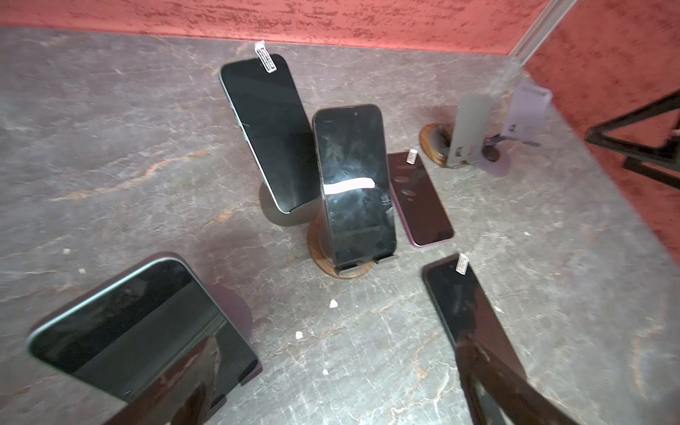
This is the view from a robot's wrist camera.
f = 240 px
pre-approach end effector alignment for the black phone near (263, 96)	Left by 0.071 m; up by 0.076 m
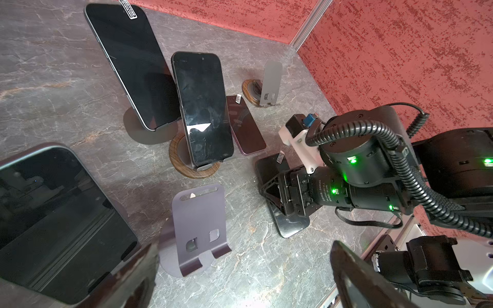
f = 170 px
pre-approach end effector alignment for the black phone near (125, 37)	Left by 0.148 m; up by 0.111 m
